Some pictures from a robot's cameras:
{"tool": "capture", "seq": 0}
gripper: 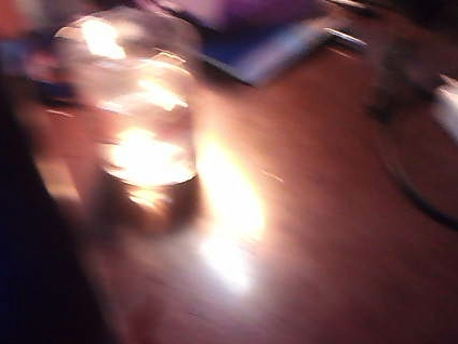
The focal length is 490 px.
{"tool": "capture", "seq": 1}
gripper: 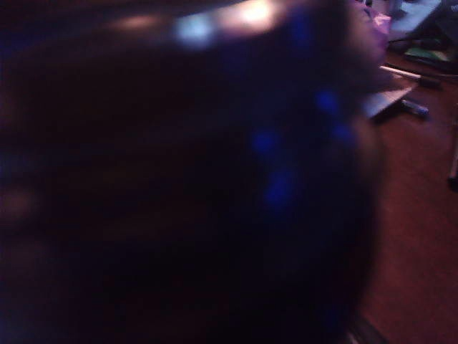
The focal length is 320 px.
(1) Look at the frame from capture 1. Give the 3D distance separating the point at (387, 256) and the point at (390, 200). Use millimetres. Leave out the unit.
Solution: 55
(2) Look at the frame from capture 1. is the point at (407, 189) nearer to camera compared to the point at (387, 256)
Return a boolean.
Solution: False
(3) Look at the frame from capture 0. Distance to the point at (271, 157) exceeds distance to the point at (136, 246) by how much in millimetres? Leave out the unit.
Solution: 56
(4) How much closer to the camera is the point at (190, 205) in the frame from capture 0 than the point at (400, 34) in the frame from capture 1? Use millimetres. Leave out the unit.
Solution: 131
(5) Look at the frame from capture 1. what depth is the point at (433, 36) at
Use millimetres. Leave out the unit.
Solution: 454
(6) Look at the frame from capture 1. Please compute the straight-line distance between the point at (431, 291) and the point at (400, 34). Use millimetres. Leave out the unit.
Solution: 386
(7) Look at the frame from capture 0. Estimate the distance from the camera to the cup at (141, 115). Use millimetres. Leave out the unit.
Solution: 309
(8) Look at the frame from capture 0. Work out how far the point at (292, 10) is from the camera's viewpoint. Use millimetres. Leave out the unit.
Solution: 484
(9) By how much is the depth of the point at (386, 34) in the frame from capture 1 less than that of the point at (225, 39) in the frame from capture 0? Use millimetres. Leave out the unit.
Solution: 119
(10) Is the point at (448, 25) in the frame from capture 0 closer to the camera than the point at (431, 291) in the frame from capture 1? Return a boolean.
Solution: False
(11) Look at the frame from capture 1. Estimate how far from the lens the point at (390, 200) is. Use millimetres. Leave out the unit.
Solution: 264
